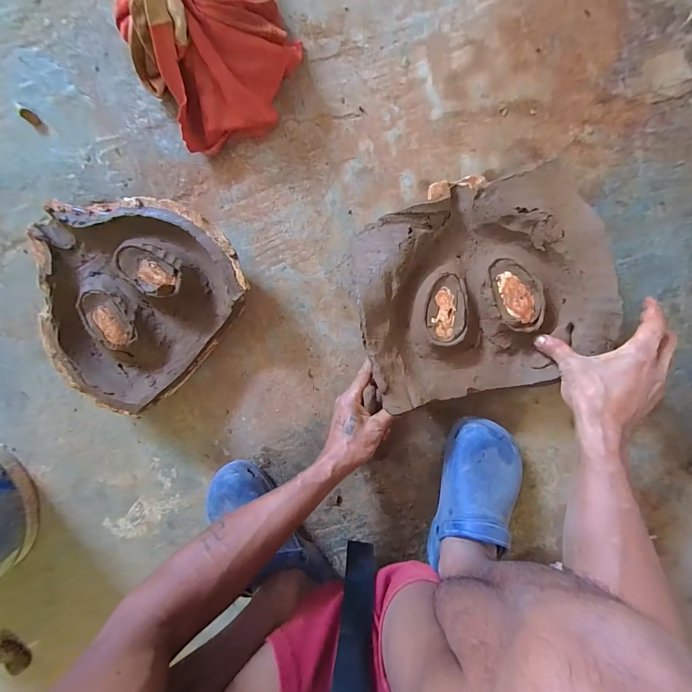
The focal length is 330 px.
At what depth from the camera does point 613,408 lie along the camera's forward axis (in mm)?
341

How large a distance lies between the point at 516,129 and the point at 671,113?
20.0 centimetres

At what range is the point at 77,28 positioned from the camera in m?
0.419

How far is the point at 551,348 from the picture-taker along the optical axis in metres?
0.414

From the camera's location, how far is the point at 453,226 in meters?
0.423

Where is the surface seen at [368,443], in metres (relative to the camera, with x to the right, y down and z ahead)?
(0.029, 0.125, 0.423)

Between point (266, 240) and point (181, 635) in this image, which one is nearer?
point (181, 635)

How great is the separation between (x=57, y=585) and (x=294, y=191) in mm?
780

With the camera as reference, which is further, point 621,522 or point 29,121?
point 29,121

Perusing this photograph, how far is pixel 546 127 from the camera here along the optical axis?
0.444 metres

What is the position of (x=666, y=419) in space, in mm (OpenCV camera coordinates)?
(492, 114, 508)

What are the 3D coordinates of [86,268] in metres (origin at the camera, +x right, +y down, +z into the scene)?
(-0.346, -0.103, 0.441)

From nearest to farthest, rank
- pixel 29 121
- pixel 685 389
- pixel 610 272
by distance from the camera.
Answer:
pixel 610 272 → pixel 29 121 → pixel 685 389

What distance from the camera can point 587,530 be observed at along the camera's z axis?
0.324 metres

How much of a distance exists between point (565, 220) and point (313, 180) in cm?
32.4

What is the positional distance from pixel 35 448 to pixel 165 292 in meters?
0.363

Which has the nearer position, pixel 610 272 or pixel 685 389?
pixel 610 272

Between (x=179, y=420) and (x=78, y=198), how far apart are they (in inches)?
13.49

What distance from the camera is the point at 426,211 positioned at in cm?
39.7

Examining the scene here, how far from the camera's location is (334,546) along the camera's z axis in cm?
54.2

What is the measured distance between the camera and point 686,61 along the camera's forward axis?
1.401 feet

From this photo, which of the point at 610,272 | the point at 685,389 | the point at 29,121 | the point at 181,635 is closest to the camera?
the point at 181,635

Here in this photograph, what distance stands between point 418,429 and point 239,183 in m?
0.445
